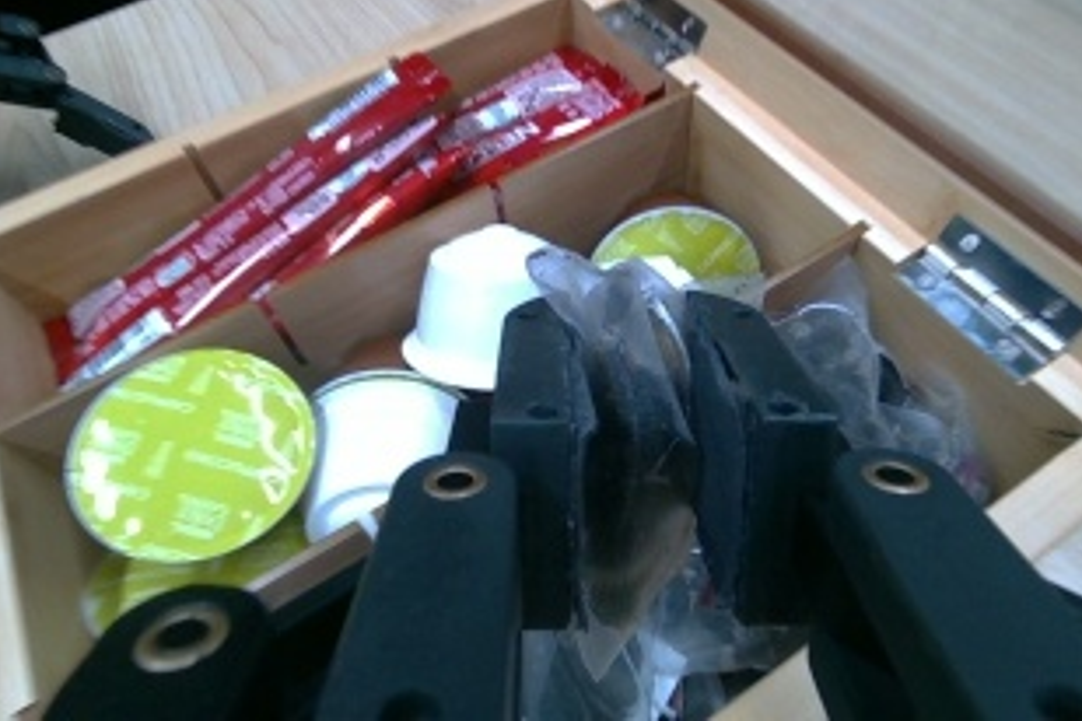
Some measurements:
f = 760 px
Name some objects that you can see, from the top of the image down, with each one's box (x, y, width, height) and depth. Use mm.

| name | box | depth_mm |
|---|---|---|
| red stick packet | [438, 46, 203, 101] | 266 |
| red stick packet | [459, 80, 182, 106] | 250 |

